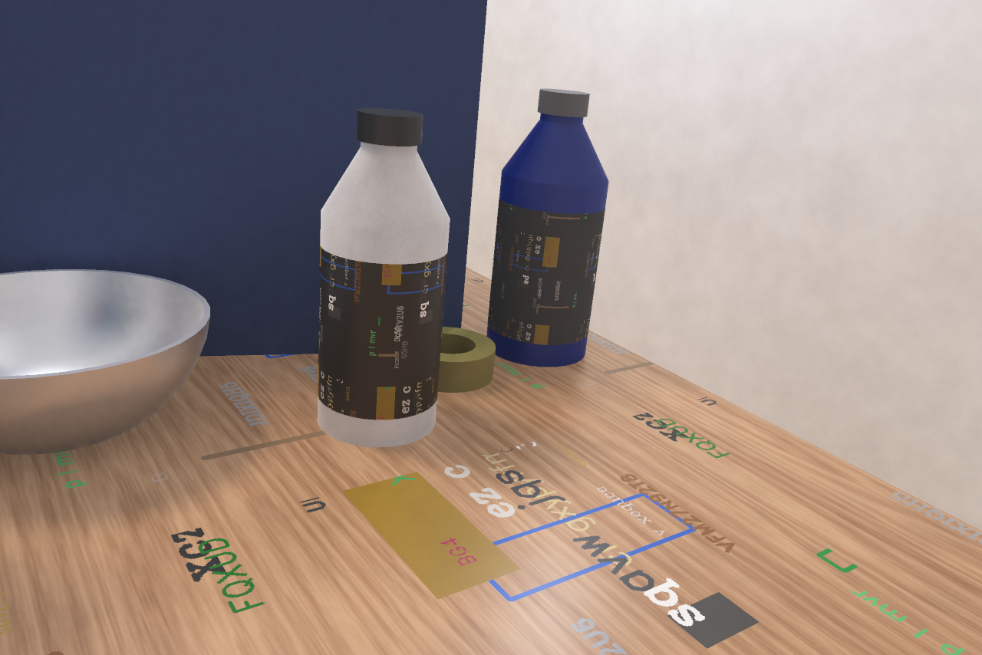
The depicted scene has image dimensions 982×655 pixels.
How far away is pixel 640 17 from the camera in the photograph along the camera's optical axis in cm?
82.3

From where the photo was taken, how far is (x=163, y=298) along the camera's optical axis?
1.439 ft

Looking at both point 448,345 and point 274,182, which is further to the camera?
point 448,345

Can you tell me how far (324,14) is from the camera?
0.436m

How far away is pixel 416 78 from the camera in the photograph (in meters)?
0.461

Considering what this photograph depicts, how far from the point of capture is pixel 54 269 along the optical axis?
0.439m

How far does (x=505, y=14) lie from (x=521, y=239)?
0.608m

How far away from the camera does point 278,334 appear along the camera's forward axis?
0.493 meters

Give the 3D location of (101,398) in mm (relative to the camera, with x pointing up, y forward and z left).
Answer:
(-29, 337, 160)

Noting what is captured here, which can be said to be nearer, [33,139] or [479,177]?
[33,139]

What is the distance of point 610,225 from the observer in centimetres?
89.8

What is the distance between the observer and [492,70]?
1039 mm

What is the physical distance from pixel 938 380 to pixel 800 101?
25.2 centimetres

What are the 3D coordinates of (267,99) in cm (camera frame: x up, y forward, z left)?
(12.3, 44.4, 12.1)

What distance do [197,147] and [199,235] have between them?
0.159 ft

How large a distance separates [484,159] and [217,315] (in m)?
0.655

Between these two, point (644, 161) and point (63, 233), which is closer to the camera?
point (63, 233)

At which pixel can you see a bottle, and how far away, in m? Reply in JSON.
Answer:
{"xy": [381, 289], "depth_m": 0.373}
